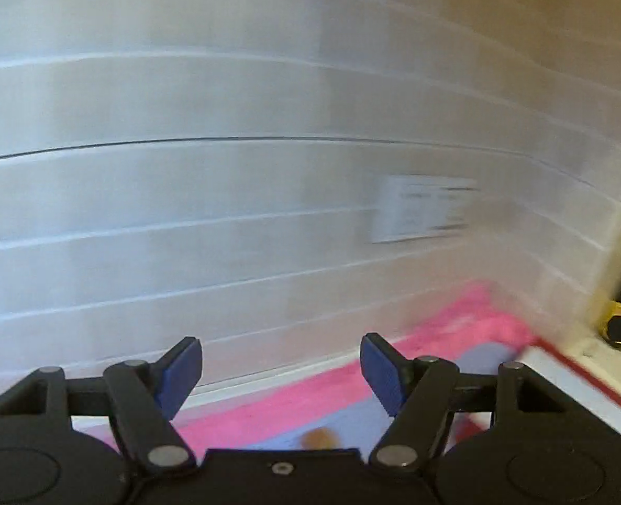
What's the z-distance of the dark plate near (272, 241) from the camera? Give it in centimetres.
I don't see a dark plate.
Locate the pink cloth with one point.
(448, 320)
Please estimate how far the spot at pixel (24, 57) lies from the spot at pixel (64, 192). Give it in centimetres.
11.9cm.
